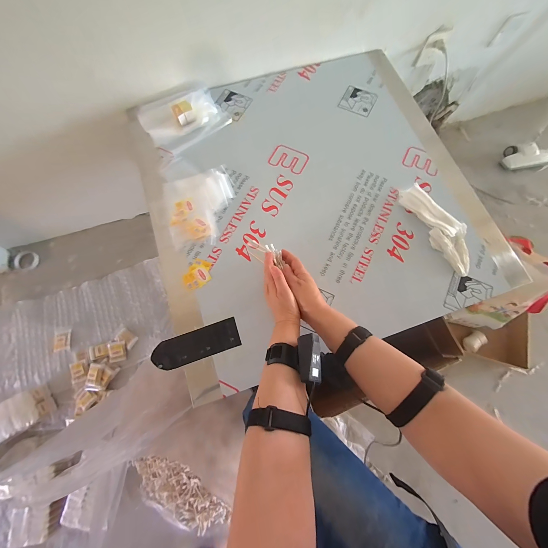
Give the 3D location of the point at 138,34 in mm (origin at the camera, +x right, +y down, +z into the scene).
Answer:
(-376, -665, 643)

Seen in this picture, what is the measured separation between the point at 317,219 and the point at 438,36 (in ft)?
2.485

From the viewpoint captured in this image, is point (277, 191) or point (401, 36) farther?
point (401, 36)

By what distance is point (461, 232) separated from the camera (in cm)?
53.6

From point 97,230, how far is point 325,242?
40.05 inches

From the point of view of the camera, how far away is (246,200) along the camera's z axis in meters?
0.568

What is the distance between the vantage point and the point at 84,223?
985mm

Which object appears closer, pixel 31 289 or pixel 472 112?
pixel 31 289

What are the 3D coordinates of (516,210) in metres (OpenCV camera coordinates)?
(1.086, -0.283, 1.037)

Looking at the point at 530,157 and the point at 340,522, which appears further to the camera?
the point at 530,157

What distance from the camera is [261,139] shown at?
623 mm

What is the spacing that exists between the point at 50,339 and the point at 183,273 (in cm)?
80.4

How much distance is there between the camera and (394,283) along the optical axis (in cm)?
52.1

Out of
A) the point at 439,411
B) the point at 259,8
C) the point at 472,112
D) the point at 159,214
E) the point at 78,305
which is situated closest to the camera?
the point at 439,411

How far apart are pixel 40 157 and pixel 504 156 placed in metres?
1.916

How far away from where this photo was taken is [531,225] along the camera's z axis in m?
1.030

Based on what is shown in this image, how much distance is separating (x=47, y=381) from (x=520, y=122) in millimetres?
2257

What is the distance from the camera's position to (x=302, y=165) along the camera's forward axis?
1.945ft

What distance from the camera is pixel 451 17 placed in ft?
2.236

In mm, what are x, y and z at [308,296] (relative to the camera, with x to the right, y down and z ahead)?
(63, 42, 427)

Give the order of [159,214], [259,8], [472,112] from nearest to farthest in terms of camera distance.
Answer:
1. [159,214]
2. [259,8]
3. [472,112]

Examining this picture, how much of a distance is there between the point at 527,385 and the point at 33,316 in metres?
1.919

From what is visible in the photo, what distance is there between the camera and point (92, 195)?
0.920 metres
